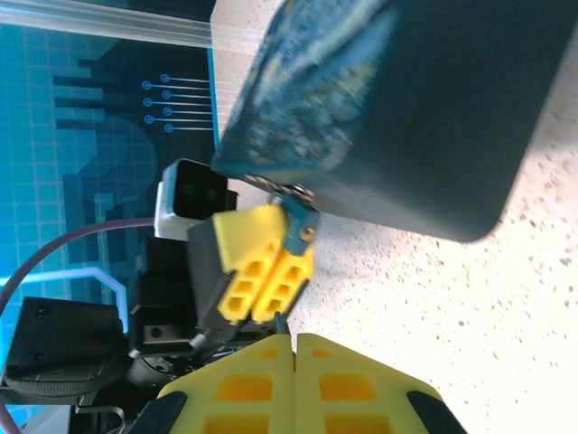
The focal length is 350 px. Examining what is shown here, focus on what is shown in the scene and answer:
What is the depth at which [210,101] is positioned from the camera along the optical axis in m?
0.802

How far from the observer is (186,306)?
20.6 cm

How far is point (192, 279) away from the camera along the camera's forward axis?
7.75 inches

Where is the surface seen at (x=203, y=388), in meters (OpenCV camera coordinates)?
(-0.016, 0.031, 0.065)

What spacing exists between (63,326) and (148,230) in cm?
53.5

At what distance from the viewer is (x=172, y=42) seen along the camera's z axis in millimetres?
768

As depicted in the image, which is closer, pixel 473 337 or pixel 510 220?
pixel 510 220

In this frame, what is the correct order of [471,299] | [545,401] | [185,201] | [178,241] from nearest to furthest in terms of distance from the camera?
[545,401]
[471,299]
[178,241]
[185,201]

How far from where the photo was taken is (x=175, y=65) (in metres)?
0.775

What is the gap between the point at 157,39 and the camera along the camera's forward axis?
29.65 inches

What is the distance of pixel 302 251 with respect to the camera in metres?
0.177

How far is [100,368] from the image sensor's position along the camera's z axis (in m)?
0.234

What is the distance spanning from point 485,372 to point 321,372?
0.169 metres

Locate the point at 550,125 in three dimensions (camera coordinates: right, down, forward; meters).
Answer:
(0.116, -0.042, 0.156)

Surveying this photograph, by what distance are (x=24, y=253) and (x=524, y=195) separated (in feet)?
2.547

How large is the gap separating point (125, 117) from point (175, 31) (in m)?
0.218

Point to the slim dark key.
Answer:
[278,318]
